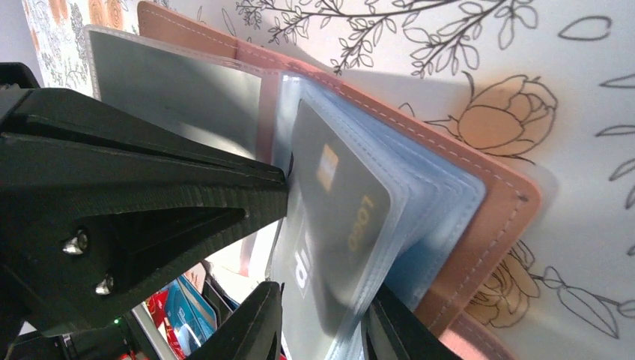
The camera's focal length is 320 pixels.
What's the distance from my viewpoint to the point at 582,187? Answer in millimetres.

I'd estimate 62 millimetres.

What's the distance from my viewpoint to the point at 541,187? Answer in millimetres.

I'd estimate 66 millimetres.

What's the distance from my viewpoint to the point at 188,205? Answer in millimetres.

I'd estimate 96 millimetres.

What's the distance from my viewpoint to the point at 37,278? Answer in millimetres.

I'd estimate 84 millimetres.

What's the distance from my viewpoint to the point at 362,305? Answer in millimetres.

I'd estimate 88 millimetres.

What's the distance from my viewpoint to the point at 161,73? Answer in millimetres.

I'd estimate 108 millimetres.

